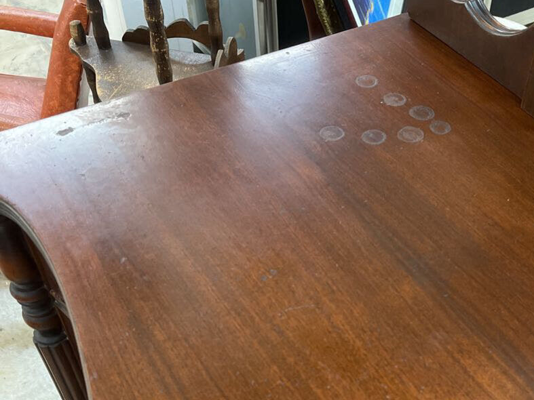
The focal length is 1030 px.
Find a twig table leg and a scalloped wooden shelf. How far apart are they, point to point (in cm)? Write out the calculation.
Twig table leg: at (155, 26), depth ~ 195.8 cm
Scalloped wooden shelf: at (133, 66), depth ~ 228.7 cm
Difference in the image plane ~ 11.2 cm
Depth difference = 228.7 - 195.8 = 32.9 cm
Straight-line distance = sqrt(difference in the image plane**2 + depth difference**2) = sqrt(11.2**2 + 32.9**2) = 34.8 cm
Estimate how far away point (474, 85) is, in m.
1.67
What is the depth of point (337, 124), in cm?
160.0
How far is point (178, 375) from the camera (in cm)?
131.1
